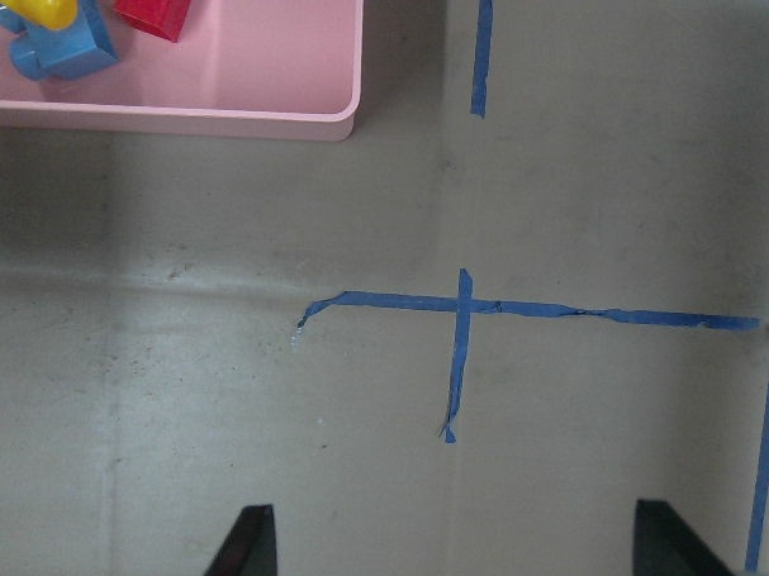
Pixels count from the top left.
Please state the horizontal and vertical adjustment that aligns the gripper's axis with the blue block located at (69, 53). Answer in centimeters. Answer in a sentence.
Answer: The in-plane displacement from the gripper axis to the blue block located at (69, 53) amounts to 22.3cm to the left and 18.9cm up.
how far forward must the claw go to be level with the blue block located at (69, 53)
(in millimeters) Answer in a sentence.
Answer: The remaining forward travel before the fingers are even with the blue block located at (69, 53) is 225mm.
